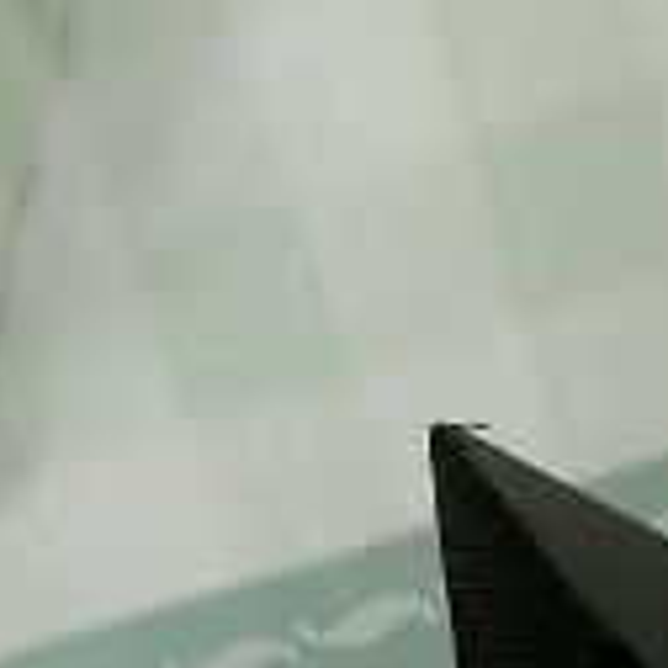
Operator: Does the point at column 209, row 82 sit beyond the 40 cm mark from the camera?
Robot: no
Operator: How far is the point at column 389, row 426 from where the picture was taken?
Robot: ~29.1 cm
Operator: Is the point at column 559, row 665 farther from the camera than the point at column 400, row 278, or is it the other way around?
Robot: the point at column 400, row 278
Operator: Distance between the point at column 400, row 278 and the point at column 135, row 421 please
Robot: ~6.8 cm
